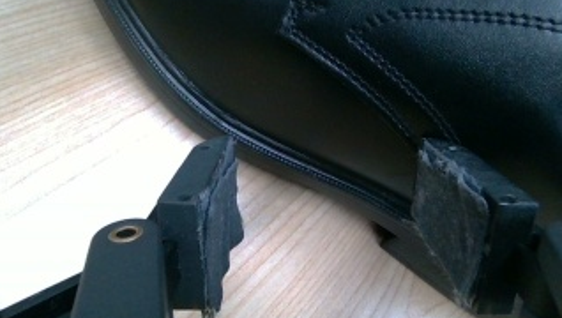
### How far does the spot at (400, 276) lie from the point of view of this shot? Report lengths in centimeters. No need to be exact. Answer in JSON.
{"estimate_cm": 15}

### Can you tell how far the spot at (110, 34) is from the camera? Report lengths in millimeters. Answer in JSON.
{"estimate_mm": 156}

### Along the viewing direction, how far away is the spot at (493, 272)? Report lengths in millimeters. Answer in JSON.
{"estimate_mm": 72}

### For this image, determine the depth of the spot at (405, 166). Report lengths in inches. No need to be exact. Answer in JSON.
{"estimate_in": 4}

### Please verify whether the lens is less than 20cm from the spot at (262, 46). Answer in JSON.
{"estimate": true}

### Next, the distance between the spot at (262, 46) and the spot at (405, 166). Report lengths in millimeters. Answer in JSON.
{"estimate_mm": 55}

